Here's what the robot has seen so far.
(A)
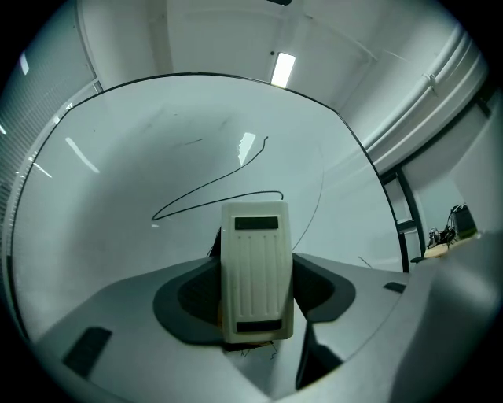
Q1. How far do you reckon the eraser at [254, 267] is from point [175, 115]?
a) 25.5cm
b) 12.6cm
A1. a

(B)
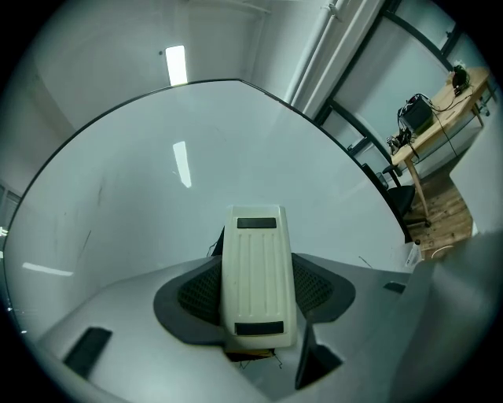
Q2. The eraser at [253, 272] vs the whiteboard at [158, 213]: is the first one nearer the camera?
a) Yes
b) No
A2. a

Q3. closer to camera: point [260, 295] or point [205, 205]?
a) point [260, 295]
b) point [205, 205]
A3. a

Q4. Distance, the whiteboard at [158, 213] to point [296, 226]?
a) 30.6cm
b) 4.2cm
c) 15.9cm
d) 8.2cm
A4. c

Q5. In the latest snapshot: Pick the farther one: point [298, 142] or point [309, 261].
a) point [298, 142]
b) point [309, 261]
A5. a

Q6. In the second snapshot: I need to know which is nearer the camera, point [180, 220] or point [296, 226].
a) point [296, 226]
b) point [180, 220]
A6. b

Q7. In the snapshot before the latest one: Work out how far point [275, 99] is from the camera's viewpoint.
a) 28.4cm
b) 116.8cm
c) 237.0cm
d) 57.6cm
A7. a

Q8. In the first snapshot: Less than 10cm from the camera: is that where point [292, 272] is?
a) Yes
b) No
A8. a

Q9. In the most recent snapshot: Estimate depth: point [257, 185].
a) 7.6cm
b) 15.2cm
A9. b

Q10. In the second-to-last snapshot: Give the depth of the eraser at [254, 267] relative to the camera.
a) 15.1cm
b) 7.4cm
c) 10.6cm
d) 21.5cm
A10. b

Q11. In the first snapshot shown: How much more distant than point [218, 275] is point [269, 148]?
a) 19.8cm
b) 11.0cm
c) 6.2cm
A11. b

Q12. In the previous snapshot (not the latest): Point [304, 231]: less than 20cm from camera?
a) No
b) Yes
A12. b

